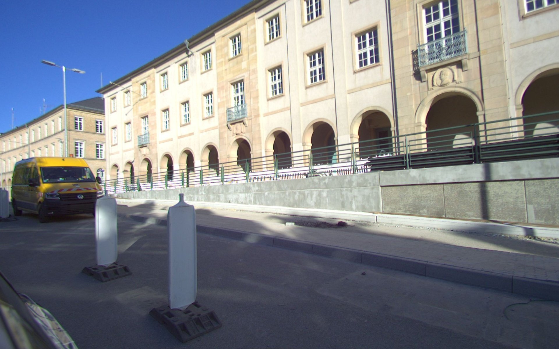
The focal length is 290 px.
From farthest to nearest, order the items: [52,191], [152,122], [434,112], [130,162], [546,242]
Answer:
[130,162]
[152,122]
[434,112]
[52,191]
[546,242]

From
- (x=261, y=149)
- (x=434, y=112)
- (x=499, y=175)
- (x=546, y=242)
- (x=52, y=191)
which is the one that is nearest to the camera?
(x=546, y=242)

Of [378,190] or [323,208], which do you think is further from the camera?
[323,208]

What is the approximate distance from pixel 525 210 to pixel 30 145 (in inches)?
2684

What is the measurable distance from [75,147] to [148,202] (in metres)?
35.3

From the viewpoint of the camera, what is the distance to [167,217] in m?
9.89

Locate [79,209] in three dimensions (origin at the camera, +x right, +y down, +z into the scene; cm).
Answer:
(-718, 127, 1065)

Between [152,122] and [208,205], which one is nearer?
[208,205]

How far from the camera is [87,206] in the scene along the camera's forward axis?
10916mm

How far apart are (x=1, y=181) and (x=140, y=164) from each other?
5134 centimetres

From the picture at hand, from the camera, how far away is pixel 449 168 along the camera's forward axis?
29.8ft

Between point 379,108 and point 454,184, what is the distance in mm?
7588

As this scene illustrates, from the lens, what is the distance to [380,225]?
377 inches

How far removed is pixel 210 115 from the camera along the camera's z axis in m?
25.1

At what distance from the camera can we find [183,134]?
27.1 metres

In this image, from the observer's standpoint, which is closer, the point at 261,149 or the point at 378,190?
the point at 378,190

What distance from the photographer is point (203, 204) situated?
16316 millimetres

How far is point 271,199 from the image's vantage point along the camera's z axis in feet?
45.6

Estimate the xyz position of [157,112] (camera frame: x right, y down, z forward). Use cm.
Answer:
(-1211, -609, 2992)

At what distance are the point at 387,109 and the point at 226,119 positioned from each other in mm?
12690

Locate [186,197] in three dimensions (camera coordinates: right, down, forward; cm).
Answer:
(-563, 146, 1841)

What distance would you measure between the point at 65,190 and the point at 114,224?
101 inches

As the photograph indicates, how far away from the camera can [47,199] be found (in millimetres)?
10324
